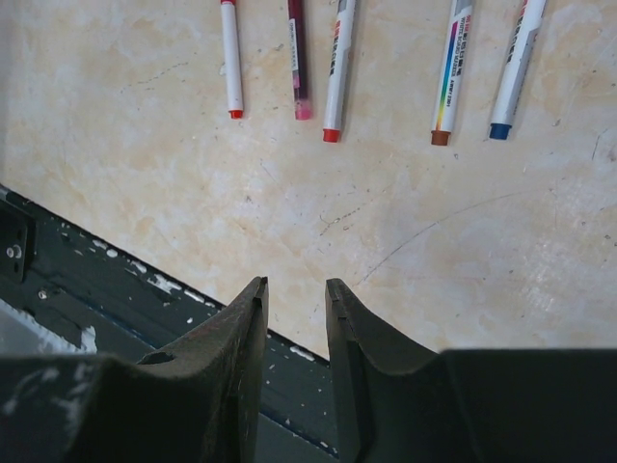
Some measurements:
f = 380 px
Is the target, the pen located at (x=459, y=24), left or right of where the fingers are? right
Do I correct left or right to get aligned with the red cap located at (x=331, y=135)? right
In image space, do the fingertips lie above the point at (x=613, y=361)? yes
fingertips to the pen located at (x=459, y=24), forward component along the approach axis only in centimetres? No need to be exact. approximately 13 centimeters
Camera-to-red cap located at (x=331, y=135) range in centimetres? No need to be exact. approximately 23 centimeters
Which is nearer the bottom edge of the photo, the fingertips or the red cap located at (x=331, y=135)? the fingertips
